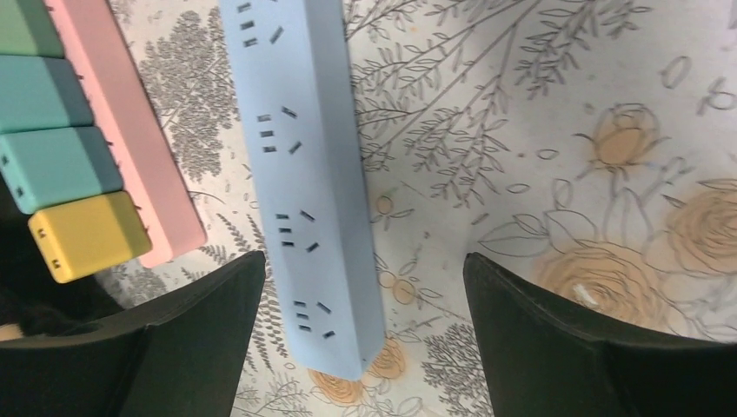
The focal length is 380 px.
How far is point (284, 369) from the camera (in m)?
0.24
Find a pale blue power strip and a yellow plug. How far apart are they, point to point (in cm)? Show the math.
Pale blue power strip: pixel (288, 49), depth ≈ 13.7 cm
Yellow plug: pixel (90, 236), depth ≈ 20.5 cm
Gap in the image plane ≈ 14.5 cm
Depth gap = 20.5 − 13.7 = 6.8 cm
Distance = √(gap in the image plane² + depth gap²) = √(14.5² + 6.8²) = 16.0 cm
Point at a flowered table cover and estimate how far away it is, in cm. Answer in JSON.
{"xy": [546, 108], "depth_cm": 12.4}
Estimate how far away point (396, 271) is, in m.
0.17
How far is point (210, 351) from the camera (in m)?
0.10
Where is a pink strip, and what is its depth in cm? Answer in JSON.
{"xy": [96, 48], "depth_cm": 21.8}
